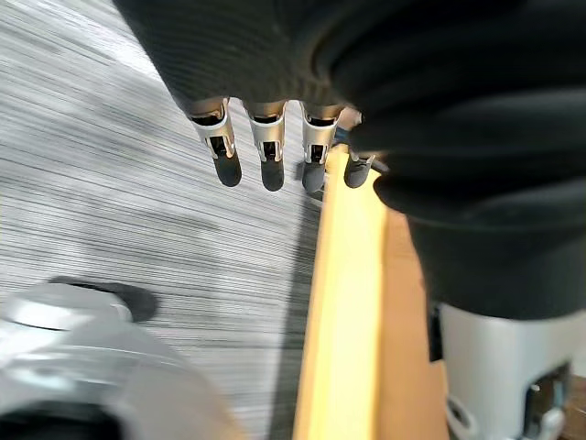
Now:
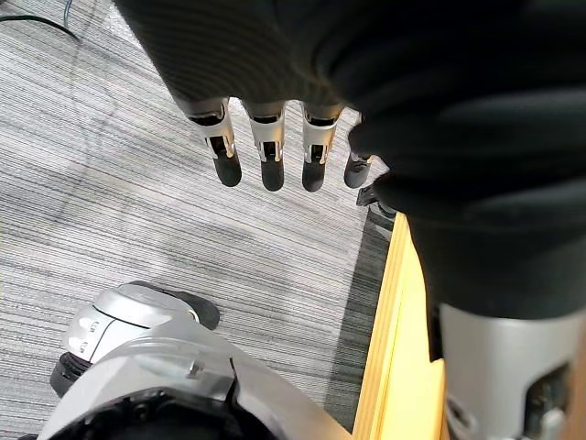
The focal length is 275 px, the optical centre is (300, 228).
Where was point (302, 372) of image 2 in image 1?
[248, 346]
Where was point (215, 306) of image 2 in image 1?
[151, 294]
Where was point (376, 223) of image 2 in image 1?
[315, 197]
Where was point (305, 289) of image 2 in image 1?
[247, 266]
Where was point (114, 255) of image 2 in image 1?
[26, 250]
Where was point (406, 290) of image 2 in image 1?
[339, 258]
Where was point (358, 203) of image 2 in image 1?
[296, 179]
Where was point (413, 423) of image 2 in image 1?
[350, 375]
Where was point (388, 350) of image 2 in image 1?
[325, 314]
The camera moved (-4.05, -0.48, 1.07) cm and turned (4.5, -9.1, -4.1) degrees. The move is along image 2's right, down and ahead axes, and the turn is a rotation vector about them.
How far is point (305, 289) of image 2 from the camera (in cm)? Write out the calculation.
In image 1: (247, 266)
Lens distortion: small
With the camera's turn undone = (247, 266) rotated by (-4.5, 9.1, 4.1) degrees = (288, 285)
Shift in x = 288 - 305 = -17 px
Pixels from centre = 288 - 300 = -12 px
Depth = (focal length * move right - pixels from centre * move ahead) / shift = (275 * (-4.05) - (-12) * 1.07) / (-17) = (-1113.75 - (-12.84)) / (-17) = -1100.91 / (-17) = 64.8 cm
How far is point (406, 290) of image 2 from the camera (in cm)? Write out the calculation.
In image 1: (339, 258)
Lens distortion: small
With the camera's turn undone = (339, 258) rotated by (-4.5, 9.1, 4.1) degrees = (383, 286)
Shift in x = 383 - 406 = -23 px
Pixels from centre = 383 - 300 = 83 px
Depth = (focal length * move right - pixels from centre * move ahead) / shift = (275 * (-4.05) - 83 * 1.07) / (-23) = (-1113.75 - 88.81) / (-23) = -1202.56 / (-23) = 52.3 cm
